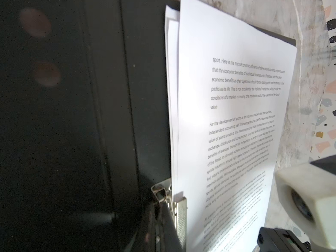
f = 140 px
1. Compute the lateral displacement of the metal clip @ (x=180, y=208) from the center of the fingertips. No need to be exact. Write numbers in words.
Two centimetres to the right
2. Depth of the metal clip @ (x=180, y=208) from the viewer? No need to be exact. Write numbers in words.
Eleven centimetres
